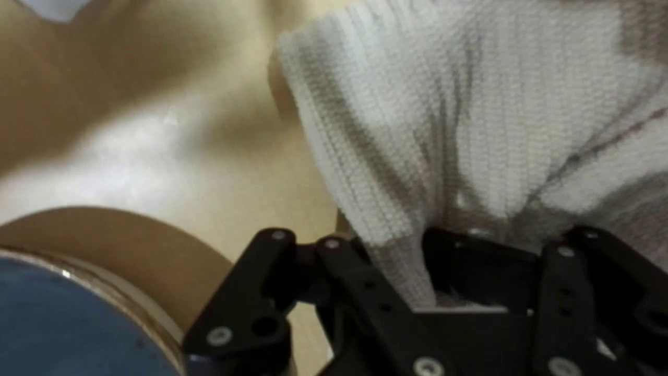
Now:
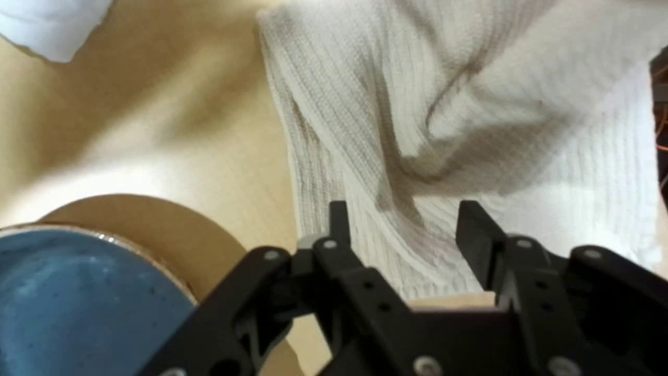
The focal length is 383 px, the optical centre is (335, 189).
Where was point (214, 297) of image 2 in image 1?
on the gripper
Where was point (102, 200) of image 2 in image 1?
[92, 212]
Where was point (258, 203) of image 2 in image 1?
hidden
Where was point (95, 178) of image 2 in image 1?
[87, 182]
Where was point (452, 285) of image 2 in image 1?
out of view
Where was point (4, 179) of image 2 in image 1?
out of view
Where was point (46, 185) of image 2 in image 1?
[22, 179]
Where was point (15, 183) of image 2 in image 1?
out of view
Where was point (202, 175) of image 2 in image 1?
[228, 202]
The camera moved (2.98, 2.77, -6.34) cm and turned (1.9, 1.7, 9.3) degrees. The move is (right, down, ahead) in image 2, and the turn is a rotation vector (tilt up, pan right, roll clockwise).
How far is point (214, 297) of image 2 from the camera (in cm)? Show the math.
In image 1: it moves with the camera, so can't triangulate
Estimated depth ≈ 9.8 cm
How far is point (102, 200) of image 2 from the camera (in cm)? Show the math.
In image 1: (92, 212)
Lens distortion: small
With the camera's turn undone = (92, 212) rotated by (-1.9, -1.7, -9.3) degrees = (83, 266)
Parallax in y = 266 - 200 = 66 px
Pixels from centre = 266 - 189 = 77 px
Depth = (focal length * move down - pixels from centre * move ahead) / parallax = (383 * 2.77 - 77 * (-6.34)) / 66 = (1060.91 - (-488.18)) / 66 = 1549.09 / 66 = 23.5 cm
